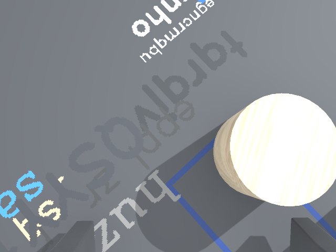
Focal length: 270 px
Is the cylinder at column 278, row 150 further back in the scene than the spot at pixel column 120, row 115? Write 1 for yes and 0 for no. Answer: 0
Depth to the spot at pixel column 288, row 26, please. Give it in centimeters. Tell me briefly. Answer: Approximately 18.0 centimetres.
Compute the depth of the spot at pixel column 318, row 22 in camera coordinates. Give it in centimeters. Tell me briefly. Answer: 18.1 centimetres, roughly.
Say the depth of the spot at pixel column 256, row 108. Give it in centimeters. Tell me briefly. Answer: Roughly 12.9 centimetres.
Let me know the depth of the spot at pixel column 116, row 142. Give it in centimeters. Answer in a sentence. Answer: The spot at pixel column 116, row 142 sits about 16.6 centimetres away.
What's the z-distance of the spot at pixel column 105, row 123 from the camera (centimeters)? Tell me briefly. Answer: About 16.7 centimetres from the camera.
